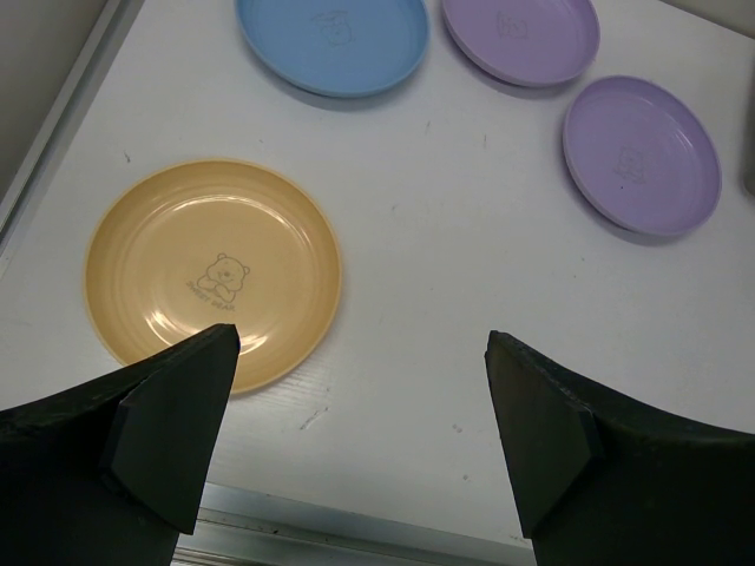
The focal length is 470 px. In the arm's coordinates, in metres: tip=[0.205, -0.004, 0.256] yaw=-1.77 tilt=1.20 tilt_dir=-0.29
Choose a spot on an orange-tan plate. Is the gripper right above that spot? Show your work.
Orange-tan plate: pixel (216, 241)
Spot straight below the gripper: (301, 396)
Offset right in the image ≈ -0.080 m
Offset up in the image ≈ 0.126 m
Image right, in the arm's axes = (cos(yaw), sin(yaw)) = (cos(-1.77), sin(-1.77)) = (-0.198, -0.980)
Image up, in the arm's axes = (-sin(yaw), cos(yaw)) = (0.980, -0.198)
Move = offset right · image right + offset up · image up = -0.080 · (-0.198, -0.980) + 0.126 · (0.980, -0.198) = (0.139, 0.053) m
Target = tip + move = (0.205, -0.004) + (0.139, 0.053) = (0.344, 0.049) m
Distance to move = √(0.139² + 0.053²) = 0.149 m
Lined up (within 0.02 m)? 0.149 ≥ 0.02, so no
